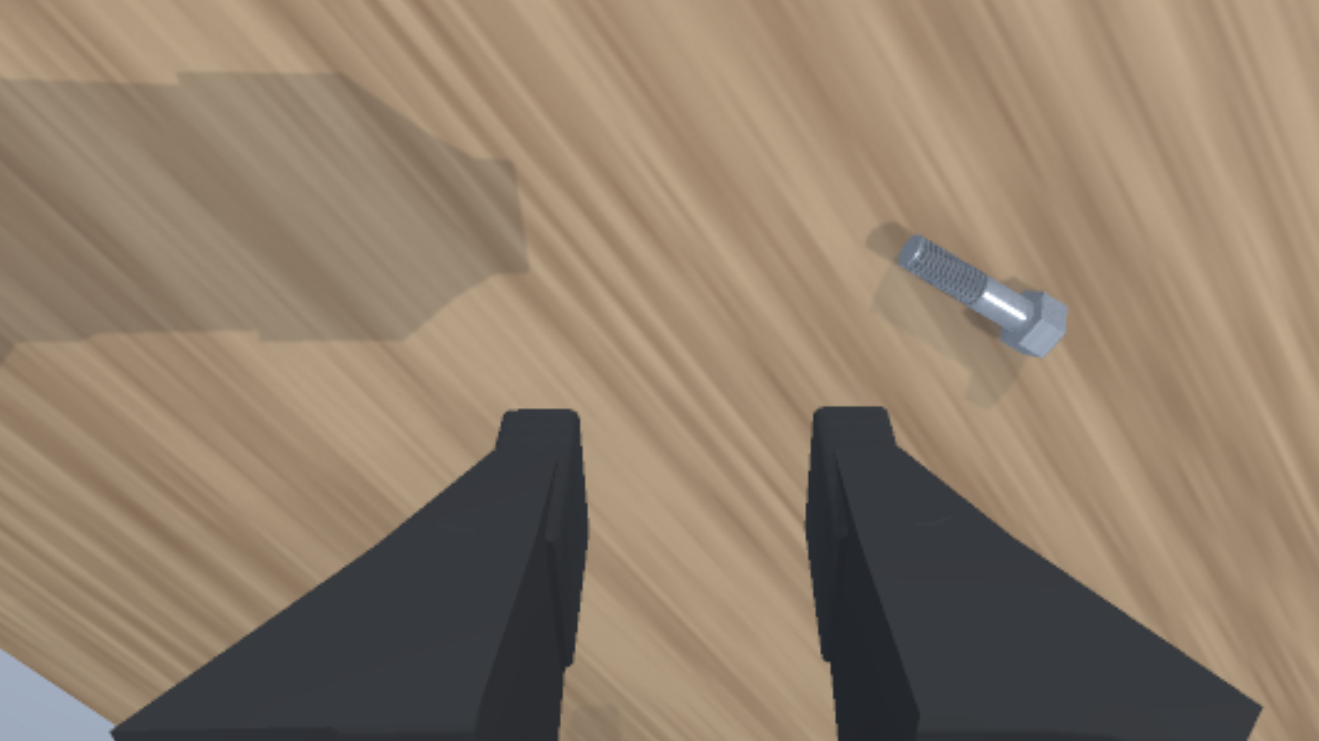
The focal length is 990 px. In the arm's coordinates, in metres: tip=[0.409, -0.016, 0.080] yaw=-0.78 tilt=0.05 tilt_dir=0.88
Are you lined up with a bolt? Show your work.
Bolt: at (1017, 313)
Going straight down, the gripper lands at: (697, 238)
Gap right in the image ~ 0.051 m
Gap up in the image ~ -0.010 m
Image right, in the arm's axes = (cos(yaw), sin(yaw)) = (cos(-0.78), sin(-0.78)) = (0.711, -0.703)
Image up, in the arm's axes = (-sin(yaw), cos(yaw)) = (0.703, 0.711)
Move = gap right * image right + gap up * image up = 0.051 * (0.711, -0.703) + (-0.010) * (0.703, 0.711) = (0.029, -0.043) m
Goal = tip + move = (0.409, -0.016) + (0.029, -0.043) = (0.438, -0.059) m
Distance to move = sqrt(0.029**2 + (-0.043)**2) = 0.052 m
Lined up (within 0.02 m)? 0.052 >= 0.02, so no
